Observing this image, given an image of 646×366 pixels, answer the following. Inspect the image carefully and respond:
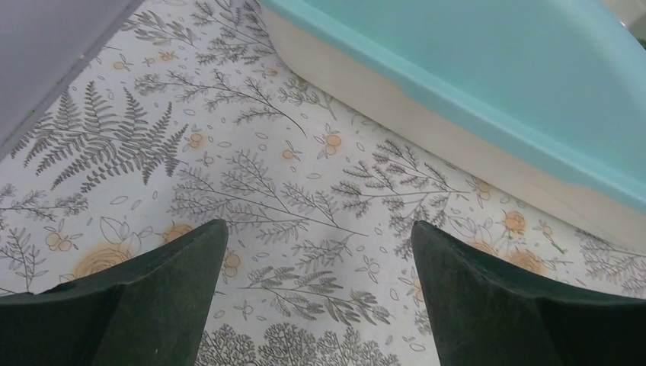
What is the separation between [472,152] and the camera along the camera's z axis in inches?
9.69

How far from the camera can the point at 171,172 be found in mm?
262

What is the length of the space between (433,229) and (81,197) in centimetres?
25.6

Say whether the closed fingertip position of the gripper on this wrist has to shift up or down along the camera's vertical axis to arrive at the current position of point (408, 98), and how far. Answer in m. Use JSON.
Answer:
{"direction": "up", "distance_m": 0.079}

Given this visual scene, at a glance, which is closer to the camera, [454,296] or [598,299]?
[598,299]

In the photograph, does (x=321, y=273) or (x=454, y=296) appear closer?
(x=454, y=296)

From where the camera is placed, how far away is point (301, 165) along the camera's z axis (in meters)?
0.28

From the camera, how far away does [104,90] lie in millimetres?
284

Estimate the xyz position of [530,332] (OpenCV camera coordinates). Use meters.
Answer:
(0.042, 0.030, 0.066)

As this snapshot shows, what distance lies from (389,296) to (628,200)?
0.524ft

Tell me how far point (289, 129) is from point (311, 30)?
94 mm

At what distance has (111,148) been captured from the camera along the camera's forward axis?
0.26 metres

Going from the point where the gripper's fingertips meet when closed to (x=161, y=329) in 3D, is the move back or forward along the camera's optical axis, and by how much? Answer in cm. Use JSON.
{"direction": "back", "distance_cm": 5.8}

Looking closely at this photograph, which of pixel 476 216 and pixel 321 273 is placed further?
pixel 476 216

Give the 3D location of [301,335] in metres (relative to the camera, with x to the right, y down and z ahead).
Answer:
(-0.016, 0.103, 0.226)

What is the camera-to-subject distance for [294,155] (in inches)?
11.01

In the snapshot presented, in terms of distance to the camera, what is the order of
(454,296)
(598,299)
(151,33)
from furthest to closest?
(151,33) > (454,296) > (598,299)

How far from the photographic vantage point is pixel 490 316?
8.2 centimetres

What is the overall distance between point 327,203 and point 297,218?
0.03 meters

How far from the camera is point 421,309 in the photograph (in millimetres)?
242

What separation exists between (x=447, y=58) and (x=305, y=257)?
166 millimetres

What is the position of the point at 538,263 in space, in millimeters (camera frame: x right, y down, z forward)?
(176, 63, 266)

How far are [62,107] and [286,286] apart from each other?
0.791ft

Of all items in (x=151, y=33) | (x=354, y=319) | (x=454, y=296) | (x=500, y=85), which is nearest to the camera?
(x=454, y=296)

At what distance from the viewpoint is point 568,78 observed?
0.563 feet

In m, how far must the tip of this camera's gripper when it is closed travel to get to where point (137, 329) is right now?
0.08

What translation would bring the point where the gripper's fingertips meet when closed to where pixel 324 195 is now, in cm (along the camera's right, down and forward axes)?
(0.2, -1.1, 11.9)
